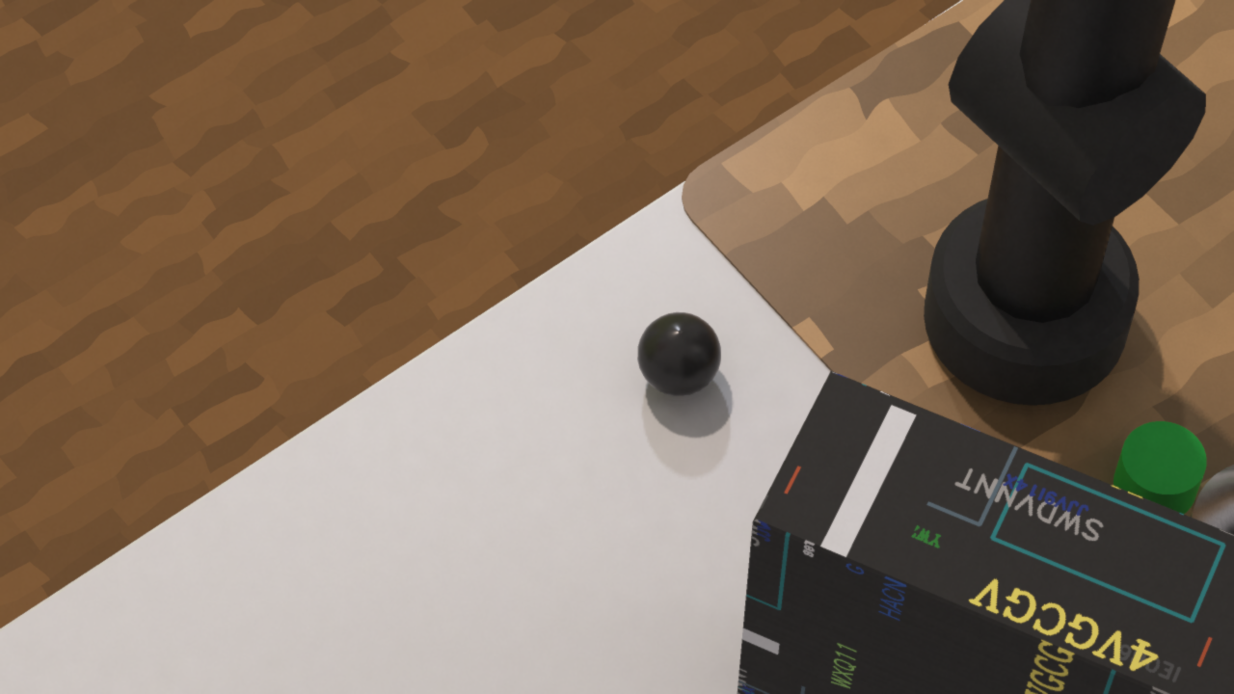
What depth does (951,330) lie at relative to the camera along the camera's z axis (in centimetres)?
101.1

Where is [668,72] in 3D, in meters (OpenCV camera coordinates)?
(0.036, -0.193, 2.024)

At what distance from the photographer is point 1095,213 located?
0.923m

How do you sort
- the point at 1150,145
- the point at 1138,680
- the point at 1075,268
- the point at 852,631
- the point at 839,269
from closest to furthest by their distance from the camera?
the point at 1138,680
the point at 852,631
the point at 1150,145
the point at 1075,268
the point at 839,269

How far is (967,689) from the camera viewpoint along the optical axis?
2.768 feet

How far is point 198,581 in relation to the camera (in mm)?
992

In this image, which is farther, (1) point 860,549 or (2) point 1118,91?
(2) point 1118,91

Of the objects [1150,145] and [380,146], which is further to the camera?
[380,146]

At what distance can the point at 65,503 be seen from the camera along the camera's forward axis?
1842 millimetres

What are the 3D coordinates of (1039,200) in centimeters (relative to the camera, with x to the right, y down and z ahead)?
(13.9, -4.8, 94.5)

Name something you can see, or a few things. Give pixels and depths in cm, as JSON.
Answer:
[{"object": "cylinder", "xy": [1162, 465], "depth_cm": 99.2}]

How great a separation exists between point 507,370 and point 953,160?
0.624ft

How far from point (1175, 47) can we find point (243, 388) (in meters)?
0.914

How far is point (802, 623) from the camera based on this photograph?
85.8 cm

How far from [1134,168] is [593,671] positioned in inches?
9.73

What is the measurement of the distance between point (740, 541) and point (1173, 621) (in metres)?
0.227

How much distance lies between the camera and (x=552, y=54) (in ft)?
6.667

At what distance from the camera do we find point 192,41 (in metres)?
2.037
